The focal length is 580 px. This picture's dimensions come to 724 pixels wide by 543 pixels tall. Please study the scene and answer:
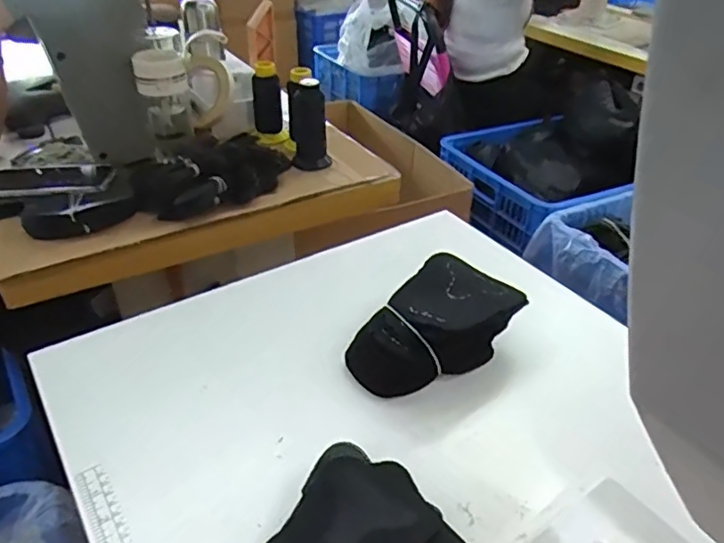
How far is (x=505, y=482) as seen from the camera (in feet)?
1.54

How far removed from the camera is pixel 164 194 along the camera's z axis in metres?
0.74

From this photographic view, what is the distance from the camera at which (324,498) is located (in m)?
0.42

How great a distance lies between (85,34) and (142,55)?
0.241ft

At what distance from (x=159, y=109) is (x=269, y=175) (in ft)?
0.55

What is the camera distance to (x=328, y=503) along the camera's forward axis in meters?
0.42

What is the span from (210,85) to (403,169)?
65.3cm

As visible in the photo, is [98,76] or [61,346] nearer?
[61,346]

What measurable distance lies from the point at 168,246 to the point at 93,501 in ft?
1.16

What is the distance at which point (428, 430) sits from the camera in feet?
1.67

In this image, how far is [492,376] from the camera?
558 millimetres

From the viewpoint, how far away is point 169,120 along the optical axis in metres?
0.79

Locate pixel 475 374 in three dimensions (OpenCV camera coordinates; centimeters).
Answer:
(11.0, 9.9, 55.8)

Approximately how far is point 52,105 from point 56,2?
1.214 feet

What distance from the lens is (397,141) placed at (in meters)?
1.46

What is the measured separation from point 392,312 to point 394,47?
142.3 centimetres

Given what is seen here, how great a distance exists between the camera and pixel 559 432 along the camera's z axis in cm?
50.4

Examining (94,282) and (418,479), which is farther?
(94,282)

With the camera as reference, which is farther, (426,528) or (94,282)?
(94,282)

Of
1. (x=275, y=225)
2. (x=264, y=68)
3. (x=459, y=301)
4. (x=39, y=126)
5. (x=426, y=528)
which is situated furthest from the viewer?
(x=39, y=126)

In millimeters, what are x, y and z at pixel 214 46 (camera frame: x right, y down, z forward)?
(-245, -373, 963)

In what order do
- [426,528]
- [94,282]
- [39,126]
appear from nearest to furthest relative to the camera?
1. [426,528]
2. [94,282]
3. [39,126]

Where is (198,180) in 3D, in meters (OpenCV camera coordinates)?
(-0.206, -0.115, 0.730)
